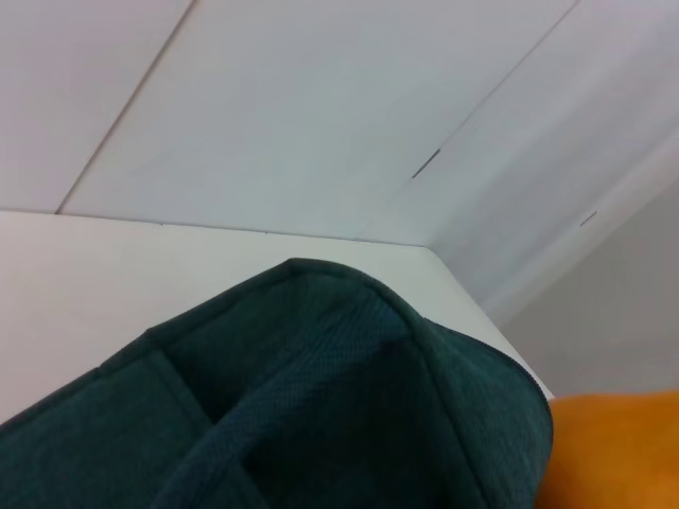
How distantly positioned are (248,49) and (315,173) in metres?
0.184

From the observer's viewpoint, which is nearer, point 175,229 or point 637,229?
point 175,229

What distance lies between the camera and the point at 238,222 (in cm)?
58.8

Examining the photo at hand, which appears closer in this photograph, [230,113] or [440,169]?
[230,113]

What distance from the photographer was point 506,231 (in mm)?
1083

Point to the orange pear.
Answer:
(615, 451)

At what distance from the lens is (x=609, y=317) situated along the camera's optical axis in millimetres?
1642

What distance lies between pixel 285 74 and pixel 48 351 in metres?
0.245

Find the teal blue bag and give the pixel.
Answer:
(319, 415)

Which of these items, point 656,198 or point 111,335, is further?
point 656,198

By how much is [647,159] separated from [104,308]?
112.5cm

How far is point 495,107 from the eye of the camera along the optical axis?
698 mm

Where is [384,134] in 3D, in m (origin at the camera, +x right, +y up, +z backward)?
(0.049, 0.117, -0.610)

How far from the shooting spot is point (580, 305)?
1.667m

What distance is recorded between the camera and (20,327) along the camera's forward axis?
36.3cm

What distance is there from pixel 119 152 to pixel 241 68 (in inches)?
3.90

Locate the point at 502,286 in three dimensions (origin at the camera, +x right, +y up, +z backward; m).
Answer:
(0.366, -0.063, -1.399)

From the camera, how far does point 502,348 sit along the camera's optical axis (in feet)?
2.806

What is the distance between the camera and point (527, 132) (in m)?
0.801
